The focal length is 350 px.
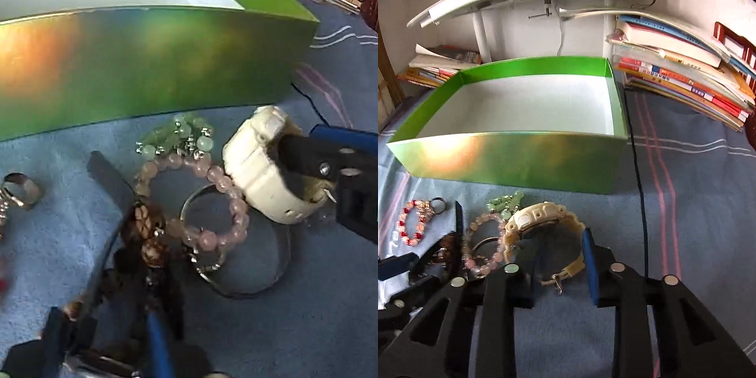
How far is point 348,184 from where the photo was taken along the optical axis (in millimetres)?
97

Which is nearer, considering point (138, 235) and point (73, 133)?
point (138, 235)

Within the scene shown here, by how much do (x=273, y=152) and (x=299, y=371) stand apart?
104 mm

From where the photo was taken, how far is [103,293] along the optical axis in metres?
0.123

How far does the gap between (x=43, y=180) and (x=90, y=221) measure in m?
0.033

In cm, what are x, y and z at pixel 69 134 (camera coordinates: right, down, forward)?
(-6.4, -3.1, 18.1)

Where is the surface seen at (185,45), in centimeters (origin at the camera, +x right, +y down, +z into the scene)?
(0.2, -7.3, 16.8)

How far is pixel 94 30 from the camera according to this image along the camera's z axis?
13.7cm

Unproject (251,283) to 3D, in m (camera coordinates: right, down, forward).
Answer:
(0.031, 0.044, 0.161)

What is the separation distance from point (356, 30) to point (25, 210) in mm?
484

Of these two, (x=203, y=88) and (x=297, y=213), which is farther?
(x=203, y=88)

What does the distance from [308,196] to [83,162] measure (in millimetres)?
119

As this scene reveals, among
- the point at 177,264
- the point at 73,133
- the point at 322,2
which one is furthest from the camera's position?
the point at 322,2

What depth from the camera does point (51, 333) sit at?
0.288 ft

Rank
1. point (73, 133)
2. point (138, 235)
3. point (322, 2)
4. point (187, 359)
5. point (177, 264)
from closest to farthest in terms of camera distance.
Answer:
point (187, 359) → point (138, 235) → point (177, 264) → point (73, 133) → point (322, 2)

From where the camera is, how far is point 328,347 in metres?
0.152

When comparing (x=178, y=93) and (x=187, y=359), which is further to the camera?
(x=178, y=93)

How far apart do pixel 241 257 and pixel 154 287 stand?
0.058 metres

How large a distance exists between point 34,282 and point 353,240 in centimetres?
18.1

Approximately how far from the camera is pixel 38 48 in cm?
13.1

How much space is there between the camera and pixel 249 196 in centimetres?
16.8

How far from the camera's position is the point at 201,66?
0.611ft

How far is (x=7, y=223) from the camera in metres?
0.143
